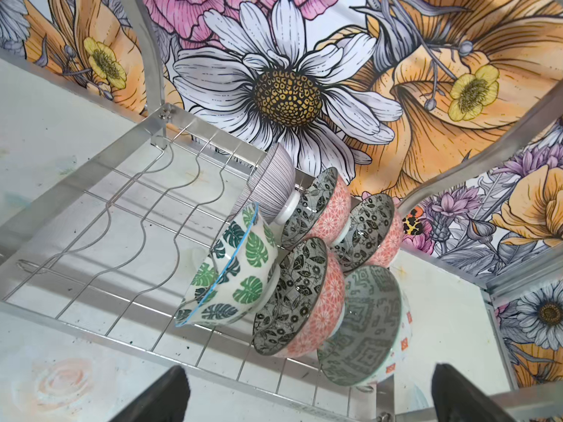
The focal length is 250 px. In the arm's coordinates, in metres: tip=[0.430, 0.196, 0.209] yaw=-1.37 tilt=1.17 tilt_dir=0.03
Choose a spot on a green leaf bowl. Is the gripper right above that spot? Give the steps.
Green leaf bowl: pixel (231, 271)
Going straight down, the gripper lands at: (229, 421)
Gap right in the image ≈ -0.031 m
Gap up in the image ≈ 0.077 m
Image right, in the arm's axes = (cos(yaw), sin(yaw)) = (cos(-1.37), sin(-1.37)) = (0.199, -0.980)
Image up, in the arm's axes = (-sin(yaw), cos(yaw)) = (0.980, 0.199)
Move = gap right × image right + gap up × image up = -0.031 × (0.199, -0.980) + 0.077 × (0.980, 0.199) = (0.069, 0.046) m
Goal = tip + move = (0.430, 0.196) + (0.069, 0.046) = (0.499, 0.242) m
Length of the move = √(0.069² + 0.046²) = 0.083 m
Lined up (within 0.02 m)? 0.083 ≥ 0.02, so no
